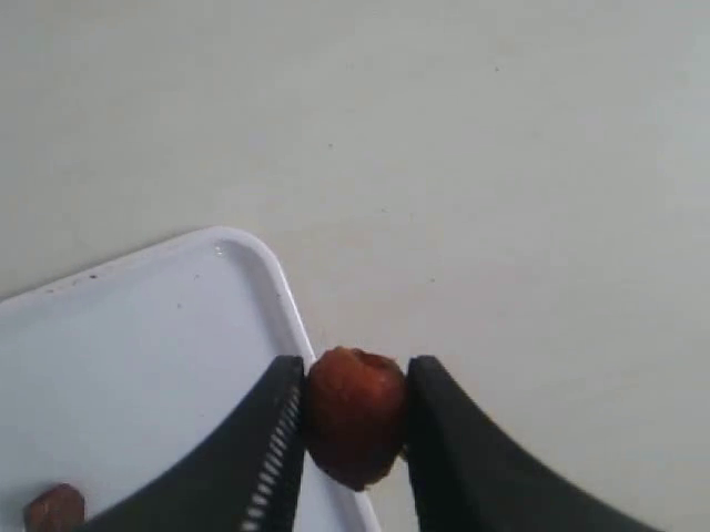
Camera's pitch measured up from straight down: 5°
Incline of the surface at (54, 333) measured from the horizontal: 0°
